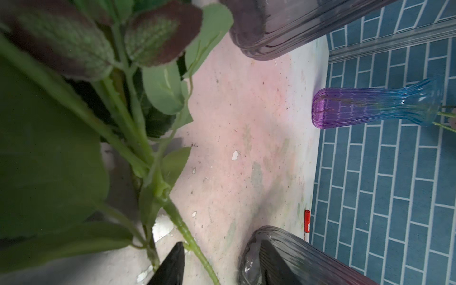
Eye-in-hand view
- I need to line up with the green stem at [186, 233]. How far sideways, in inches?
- Left by 1.1in
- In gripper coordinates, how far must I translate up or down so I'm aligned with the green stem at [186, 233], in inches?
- Down by 1.0in
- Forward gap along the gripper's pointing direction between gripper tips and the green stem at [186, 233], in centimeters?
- 3.0cm
